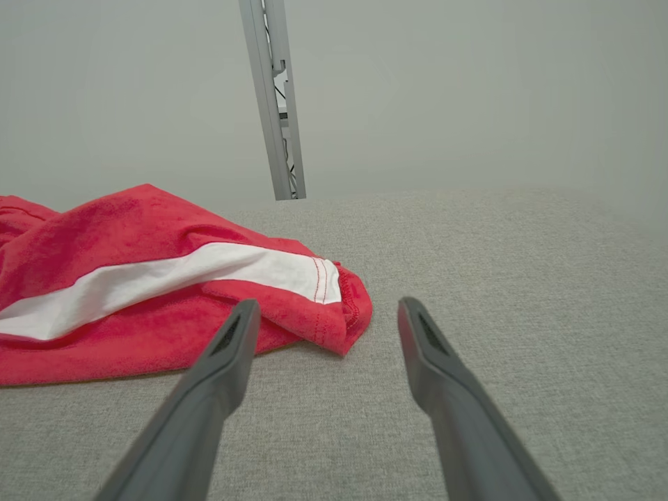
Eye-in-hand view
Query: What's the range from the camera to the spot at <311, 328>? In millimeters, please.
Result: Roughly 196 mm.
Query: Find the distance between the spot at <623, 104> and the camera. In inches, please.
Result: Roughly 24.0 in.
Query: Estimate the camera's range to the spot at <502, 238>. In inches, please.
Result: Roughly 12.6 in.
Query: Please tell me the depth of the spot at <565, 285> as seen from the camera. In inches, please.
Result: Roughly 10.2 in.
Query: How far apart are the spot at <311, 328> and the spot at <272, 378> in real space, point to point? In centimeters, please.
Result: Roughly 3.7 cm.
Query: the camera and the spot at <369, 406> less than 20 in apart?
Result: Yes.
